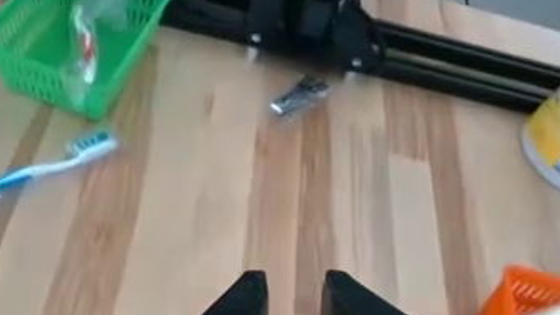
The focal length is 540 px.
* **viewer distance to the surface at (x=517, y=40):** 713mm
* **distance camera to the surface at (x=154, y=132):** 472mm
* **real distance the blue toothbrush stick at (x=12, y=182) to the surface at (x=500, y=100):** 511mm
* **depth at the blue toothbrush stick at (x=12, y=182):** 395mm
* **the surface at (x=280, y=204) vs the surface at (x=500, y=100) nearer camera:** the surface at (x=280, y=204)
* **the surface at (x=240, y=222) z distance from camera:** 442mm
* **the surface at (x=520, y=99) distance to camera:** 630mm
